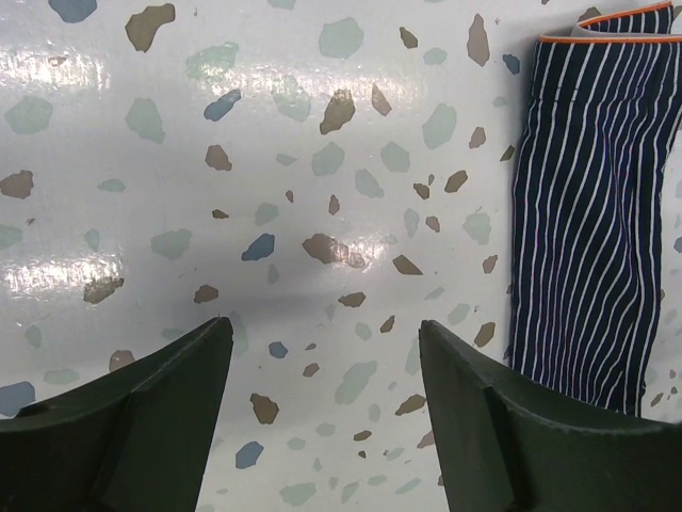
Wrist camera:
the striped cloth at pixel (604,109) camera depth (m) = 0.200
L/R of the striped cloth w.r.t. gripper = right
